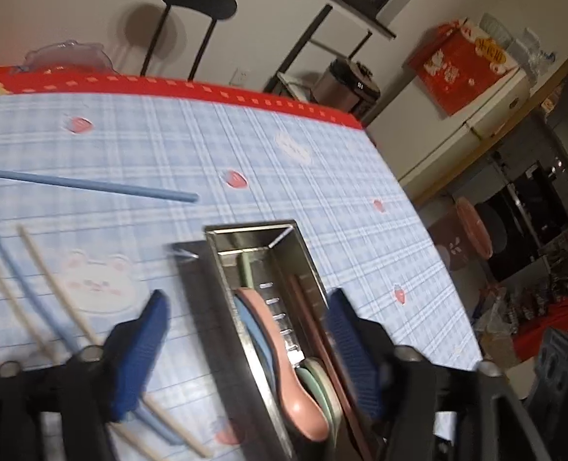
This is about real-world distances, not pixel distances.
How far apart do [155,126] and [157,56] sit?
0.933 metres

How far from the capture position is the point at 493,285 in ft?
8.442

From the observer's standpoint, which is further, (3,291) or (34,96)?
(34,96)

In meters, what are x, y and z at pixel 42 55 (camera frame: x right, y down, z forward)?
(-0.765, -0.573, 0.616)

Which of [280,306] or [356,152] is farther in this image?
[356,152]

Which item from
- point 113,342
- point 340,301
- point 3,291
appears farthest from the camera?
point 3,291

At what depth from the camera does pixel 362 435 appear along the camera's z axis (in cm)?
22.3

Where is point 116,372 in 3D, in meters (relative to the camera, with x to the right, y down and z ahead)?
(-0.045, 0.040, 0.067)

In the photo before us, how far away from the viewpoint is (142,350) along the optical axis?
0.083m

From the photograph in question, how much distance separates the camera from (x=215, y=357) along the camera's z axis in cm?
21.8

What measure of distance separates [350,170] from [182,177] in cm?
30.4

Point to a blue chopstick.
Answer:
(30,294)

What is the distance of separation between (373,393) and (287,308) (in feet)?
0.681

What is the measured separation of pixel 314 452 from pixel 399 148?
184.0 centimetres

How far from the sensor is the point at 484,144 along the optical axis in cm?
166.8

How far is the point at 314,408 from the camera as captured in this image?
0.218m

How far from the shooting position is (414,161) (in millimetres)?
1694

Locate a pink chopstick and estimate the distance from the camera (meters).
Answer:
(309, 317), 0.269 meters

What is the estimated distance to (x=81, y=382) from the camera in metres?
0.058
